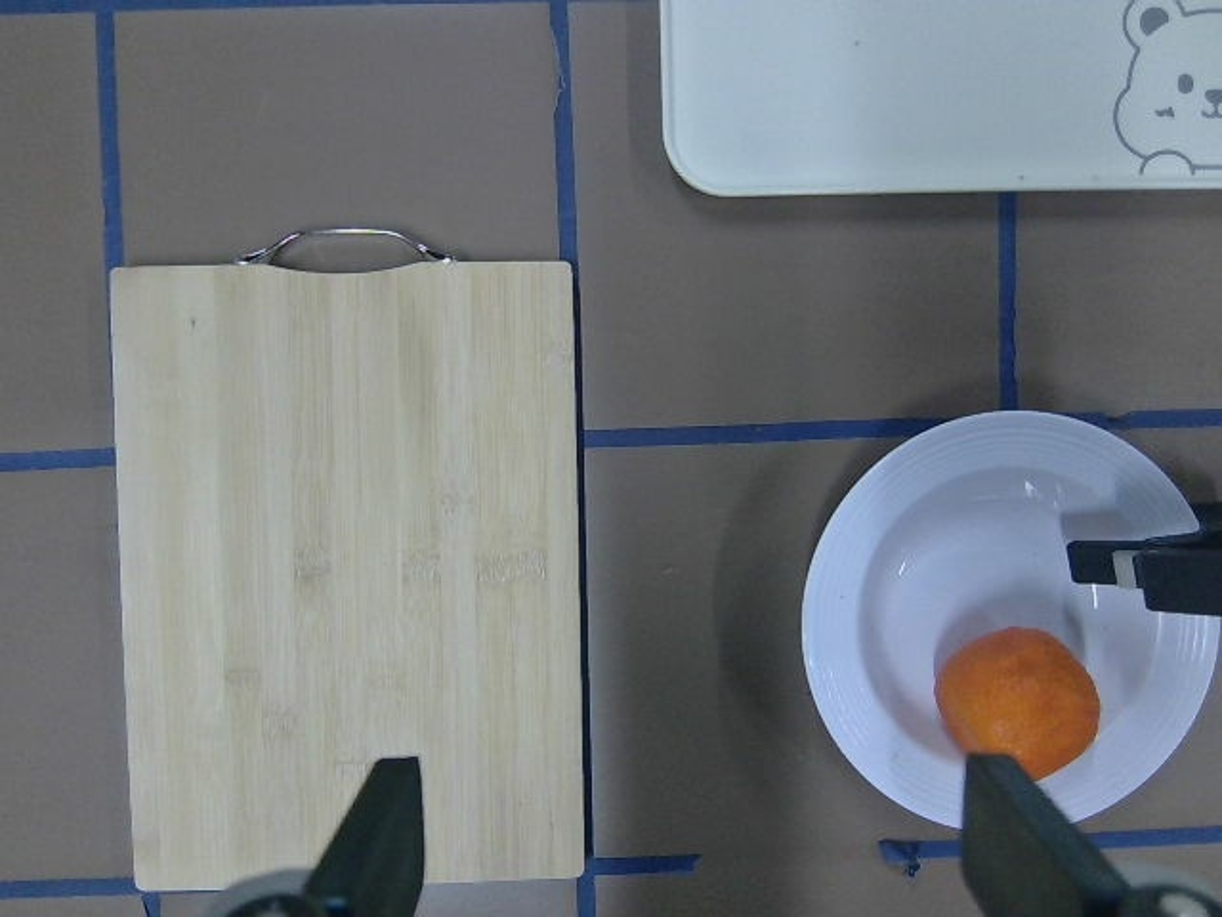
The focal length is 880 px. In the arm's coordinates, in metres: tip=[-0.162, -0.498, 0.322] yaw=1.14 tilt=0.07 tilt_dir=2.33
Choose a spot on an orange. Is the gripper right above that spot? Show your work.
Orange: pixel (1016, 696)
Going straight down, the gripper lands at: (623, 544)
Gap right in the picture ≈ 0.188 m
Gap up in the picture ≈ -0.069 m
Picture right, in the arm's axes = (cos(yaw), sin(yaw)) = (cos(1.14), sin(1.14)) = (0.418, 0.909)
Picture up, in the arm's axes = (-sin(yaw), cos(yaw)) = (-0.909, 0.418)
Move = gap right × picture right + gap up × picture up = 0.188 × (0.418, 0.909) + (-0.069) × (-0.909, 0.418) = (0.141, 0.142) m
Goal = tip + move = (-0.162, -0.498) + (0.141, 0.142) = (-0.021, -0.356) m
Distance to move = √(0.141² + 0.142²) = 0.200 m
Lined up (within 0.02 m)? 0.200 ≥ 0.02, so no
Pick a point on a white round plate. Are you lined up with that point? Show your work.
White round plate: pixel (940, 553)
Going straight down, the gripper lands at: (623, 544)
Gap right in the picture ≈ 0.174 m
Gap up in the picture ≈ -0.007 m
Picture right, in the arm's axes = (cos(yaw), sin(yaw)) = (cos(1.14), sin(1.14)) = (0.418, 0.909)
Picture up, in the arm's axes = (-sin(yaw), cos(yaw)) = (-0.909, 0.418)
Move = gap right × picture right + gap up × picture up = 0.174 × (0.418, 0.909) + (-0.007) × (-0.909, 0.418) = (0.079, 0.155) m
Goal = tip + move = (-0.162, -0.498) + (0.079, 0.155) = (-0.083, -0.343) m
Distance to move = √(0.079² + 0.155²) = 0.174 m
Lined up (within 0.02 m)? 0.174 ≥ 0.02, so no
